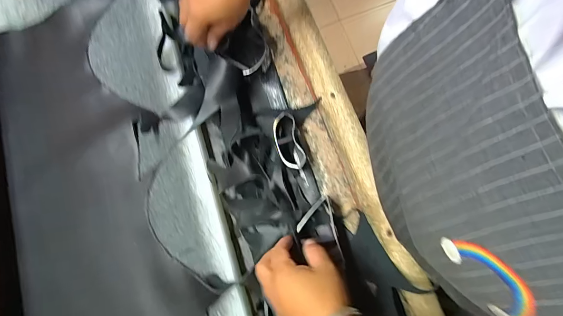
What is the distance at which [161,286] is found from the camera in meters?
0.433

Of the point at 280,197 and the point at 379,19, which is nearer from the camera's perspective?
the point at 280,197

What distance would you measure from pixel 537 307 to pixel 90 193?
20.13 inches

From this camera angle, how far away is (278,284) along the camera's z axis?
1.086 feet

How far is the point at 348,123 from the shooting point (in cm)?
43.3

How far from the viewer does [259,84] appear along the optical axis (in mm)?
497

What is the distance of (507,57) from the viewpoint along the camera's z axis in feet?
0.571

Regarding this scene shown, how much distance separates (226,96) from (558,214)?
0.394 m

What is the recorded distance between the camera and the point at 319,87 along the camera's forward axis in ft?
1.492

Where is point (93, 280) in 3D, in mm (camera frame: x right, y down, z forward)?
(-268, 174, 444)

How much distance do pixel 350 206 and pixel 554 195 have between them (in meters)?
0.289

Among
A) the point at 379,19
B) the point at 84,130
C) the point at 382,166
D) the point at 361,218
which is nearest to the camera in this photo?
the point at 382,166

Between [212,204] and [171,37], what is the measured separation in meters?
0.287

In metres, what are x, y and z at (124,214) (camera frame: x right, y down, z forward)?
(-0.228, 0.082, 0.454)

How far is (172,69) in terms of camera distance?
0.486m

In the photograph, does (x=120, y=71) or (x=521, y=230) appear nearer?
(x=521, y=230)

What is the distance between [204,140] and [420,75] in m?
0.329

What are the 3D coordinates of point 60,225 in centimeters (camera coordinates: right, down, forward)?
(-32.0, 9.8, 45.2)

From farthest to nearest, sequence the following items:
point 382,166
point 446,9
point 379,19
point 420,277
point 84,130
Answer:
point 379,19 > point 84,130 > point 420,277 > point 382,166 > point 446,9

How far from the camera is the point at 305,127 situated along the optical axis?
0.478 meters

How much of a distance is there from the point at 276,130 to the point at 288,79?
4.16 inches

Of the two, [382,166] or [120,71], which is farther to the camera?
[120,71]

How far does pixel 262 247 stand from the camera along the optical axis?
44.4 cm
